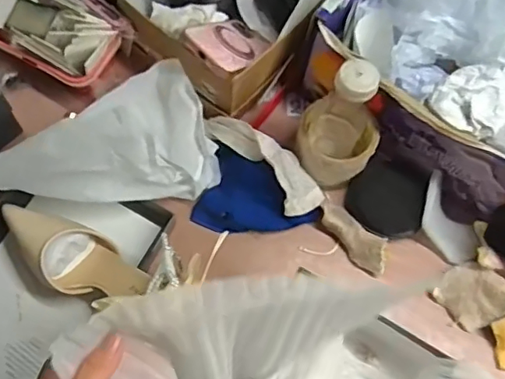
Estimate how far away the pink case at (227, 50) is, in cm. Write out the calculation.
Endpoints: (192, 26), (249, 67)
True size ≈ 8.3 cm
Size in pixels = √((249 - 192)² + (67 - 26)²) = 70 px
Focal length ≈ 560 px
Depth = focal length · true size / size in pixels = 560 · 8.3 / 70 = 66.4 cm
